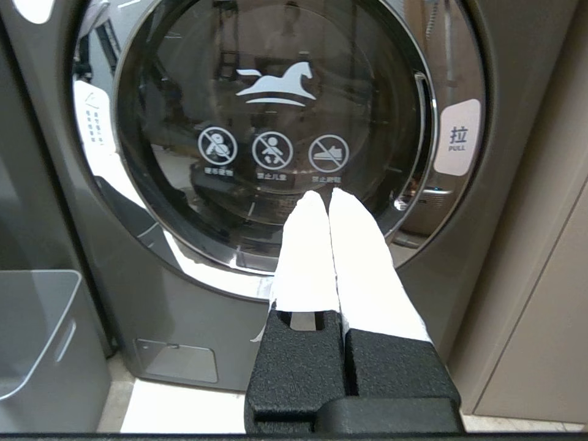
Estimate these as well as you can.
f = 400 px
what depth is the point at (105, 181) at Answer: In camera coordinates, the point at (105, 181) has a depth of 0.563 m.
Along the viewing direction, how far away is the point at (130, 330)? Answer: The depth of the point at (130, 330) is 0.755 m.
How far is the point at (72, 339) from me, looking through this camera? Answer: The z-distance from the camera to the point at (72, 339) is 0.650 m.
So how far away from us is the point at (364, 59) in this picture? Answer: The point at (364, 59) has a depth from the camera of 0.469 m.
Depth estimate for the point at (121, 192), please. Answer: The distance between the lens and the point at (121, 192) is 0.566 m.
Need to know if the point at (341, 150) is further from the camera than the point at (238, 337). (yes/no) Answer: no
